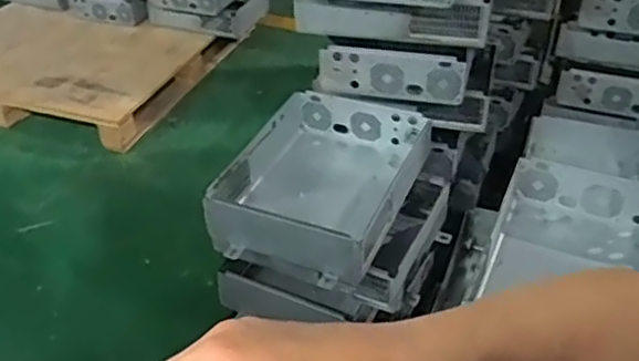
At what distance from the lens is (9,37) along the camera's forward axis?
2.527m

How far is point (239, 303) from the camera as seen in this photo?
143.5 centimetres

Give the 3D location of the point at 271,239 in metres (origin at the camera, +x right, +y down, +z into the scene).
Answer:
(-0.087, 0.107, 1.216)

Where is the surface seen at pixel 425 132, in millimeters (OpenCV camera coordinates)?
(223, -102, 1421)

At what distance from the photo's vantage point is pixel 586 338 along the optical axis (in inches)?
12.01

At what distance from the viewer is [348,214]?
1367mm

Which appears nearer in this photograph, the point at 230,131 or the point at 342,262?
the point at 342,262

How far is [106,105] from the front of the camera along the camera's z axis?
7.051 feet

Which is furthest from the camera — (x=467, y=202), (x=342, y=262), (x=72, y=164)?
(x=72, y=164)

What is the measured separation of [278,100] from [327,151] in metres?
0.874

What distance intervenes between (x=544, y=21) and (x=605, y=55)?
0.181 m

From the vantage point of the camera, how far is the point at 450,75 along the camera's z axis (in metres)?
1.399

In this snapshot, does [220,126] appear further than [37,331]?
Yes

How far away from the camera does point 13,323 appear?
167.2 cm

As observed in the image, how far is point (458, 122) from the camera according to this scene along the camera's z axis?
151.6 cm

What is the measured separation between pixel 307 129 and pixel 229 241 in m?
0.358

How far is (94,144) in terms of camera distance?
88.56 inches

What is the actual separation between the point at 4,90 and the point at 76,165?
1.149 ft

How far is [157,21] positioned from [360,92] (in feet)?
4.290

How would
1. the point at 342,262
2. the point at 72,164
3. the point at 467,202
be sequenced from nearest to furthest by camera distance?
the point at 342,262 < the point at 467,202 < the point at 72,164

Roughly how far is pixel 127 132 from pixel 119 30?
1.816ft

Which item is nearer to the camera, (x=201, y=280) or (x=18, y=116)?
(x=201, y=280)

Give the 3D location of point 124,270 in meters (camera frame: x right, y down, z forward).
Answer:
(-0.531, 0.245, 1.829)
